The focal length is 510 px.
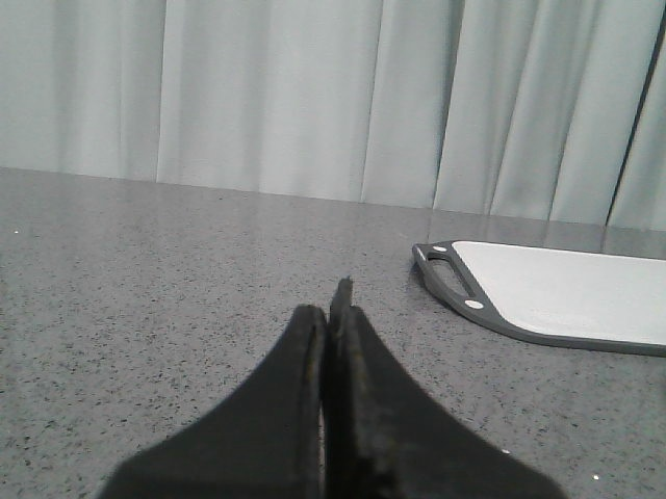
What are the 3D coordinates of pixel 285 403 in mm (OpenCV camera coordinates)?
(-7, 26, 75)

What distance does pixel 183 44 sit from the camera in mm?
718

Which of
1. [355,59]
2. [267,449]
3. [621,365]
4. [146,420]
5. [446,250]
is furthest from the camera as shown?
[355,59]

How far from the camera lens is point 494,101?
0.754 m

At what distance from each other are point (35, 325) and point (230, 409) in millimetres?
327

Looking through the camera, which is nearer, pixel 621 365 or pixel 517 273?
pixel 621 365

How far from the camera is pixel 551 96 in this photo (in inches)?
29.95

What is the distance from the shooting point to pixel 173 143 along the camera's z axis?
765 millimetres

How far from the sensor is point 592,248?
67.3 cm

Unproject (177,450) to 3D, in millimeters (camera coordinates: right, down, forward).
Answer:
(-19, 27, 61)

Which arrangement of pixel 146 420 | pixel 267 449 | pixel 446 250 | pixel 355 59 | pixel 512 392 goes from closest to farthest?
1. pixel 267 449
2. pixel 146 420
3. pixel 512 392
4. pixel 446 250
5. pixel 355 59

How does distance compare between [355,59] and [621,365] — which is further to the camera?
[355,59]

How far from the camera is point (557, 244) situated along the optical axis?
0.673 m

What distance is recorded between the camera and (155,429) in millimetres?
256

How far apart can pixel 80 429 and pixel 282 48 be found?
1.933 ft

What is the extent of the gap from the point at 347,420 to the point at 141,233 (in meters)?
0.512

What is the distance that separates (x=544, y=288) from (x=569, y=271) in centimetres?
7.6

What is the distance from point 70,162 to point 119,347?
54.5cm

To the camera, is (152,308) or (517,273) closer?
(152,308)

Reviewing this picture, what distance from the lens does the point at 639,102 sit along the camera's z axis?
0.768 meters

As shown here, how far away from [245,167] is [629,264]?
527mm

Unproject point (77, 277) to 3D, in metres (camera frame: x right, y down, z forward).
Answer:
(-0.211, 0.042, 0.423)

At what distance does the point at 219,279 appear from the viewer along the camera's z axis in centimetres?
44.7
